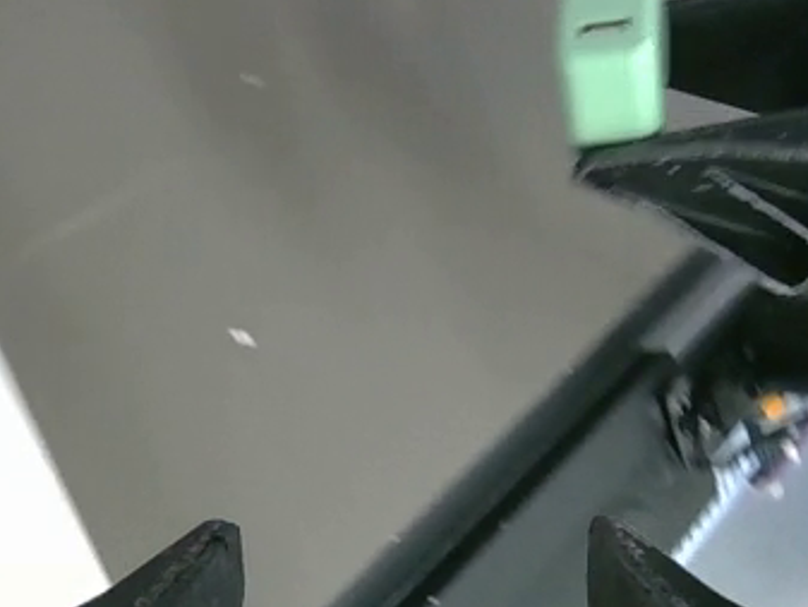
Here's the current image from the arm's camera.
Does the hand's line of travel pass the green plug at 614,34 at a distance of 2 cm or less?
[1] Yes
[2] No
[2] No
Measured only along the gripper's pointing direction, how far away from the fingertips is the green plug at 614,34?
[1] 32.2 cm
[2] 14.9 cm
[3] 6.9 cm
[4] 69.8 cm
[2] 14.9 cm
